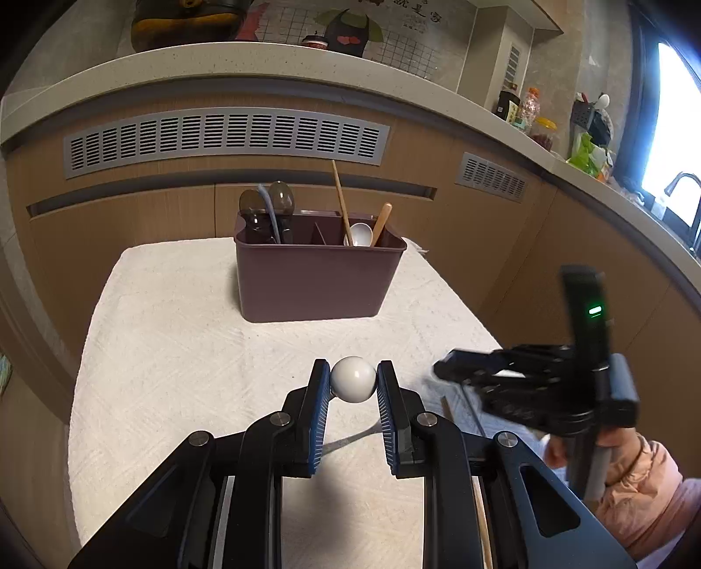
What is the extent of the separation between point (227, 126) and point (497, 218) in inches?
27.34

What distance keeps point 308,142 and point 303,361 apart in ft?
1.120

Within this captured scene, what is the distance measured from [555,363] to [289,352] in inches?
10.37

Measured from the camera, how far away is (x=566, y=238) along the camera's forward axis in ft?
1.942

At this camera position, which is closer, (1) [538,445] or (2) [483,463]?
(2) [483,463]

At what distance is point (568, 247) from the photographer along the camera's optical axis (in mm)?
590

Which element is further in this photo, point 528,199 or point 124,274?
point 528,199

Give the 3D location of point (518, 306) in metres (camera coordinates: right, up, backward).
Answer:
(0.568, -0.034, -0.786)

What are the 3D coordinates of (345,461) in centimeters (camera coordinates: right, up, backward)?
(-0.5, -14.3, -20.1)

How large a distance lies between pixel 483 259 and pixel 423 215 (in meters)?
0.321

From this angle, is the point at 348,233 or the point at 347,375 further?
the point at 348,233

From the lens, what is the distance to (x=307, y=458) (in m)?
0.066

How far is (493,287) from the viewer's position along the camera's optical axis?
2.871 feet

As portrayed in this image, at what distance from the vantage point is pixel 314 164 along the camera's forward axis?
41.8 centimetres

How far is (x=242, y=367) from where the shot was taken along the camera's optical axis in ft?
0.828

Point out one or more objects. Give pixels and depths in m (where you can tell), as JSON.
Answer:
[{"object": "bright window", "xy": [674, 144]}, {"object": "maroon caddy", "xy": [316, 280], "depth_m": 0.288}, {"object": "white scoop", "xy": [360, 233], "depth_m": 0.342}, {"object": "wooden handle", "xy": [382, 220], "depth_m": 0.342}, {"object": "pale blue handle", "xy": [267, 206], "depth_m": 0.280}, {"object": "white textured towel", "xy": [183, 350], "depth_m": 0.246}]

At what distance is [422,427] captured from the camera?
0.074 metres

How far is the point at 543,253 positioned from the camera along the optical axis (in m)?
0.676
